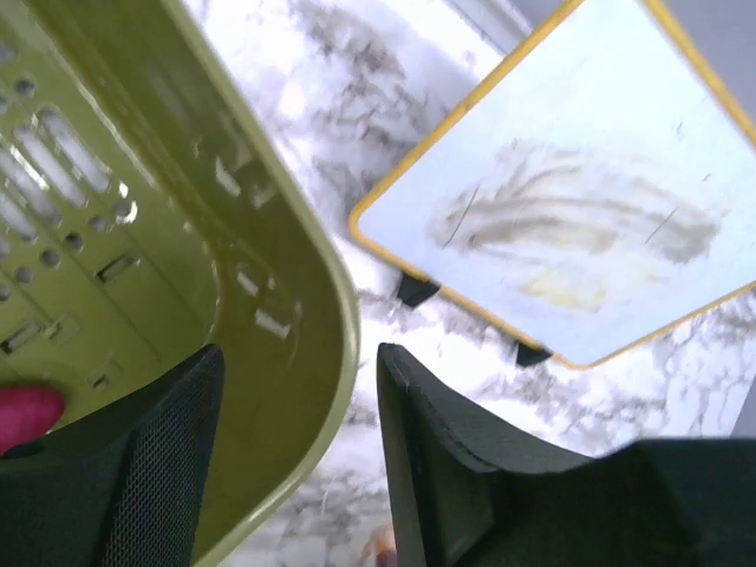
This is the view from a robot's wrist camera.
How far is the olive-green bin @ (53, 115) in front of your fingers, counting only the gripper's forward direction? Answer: 17.1 centimetres
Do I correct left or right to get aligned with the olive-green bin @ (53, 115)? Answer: Left
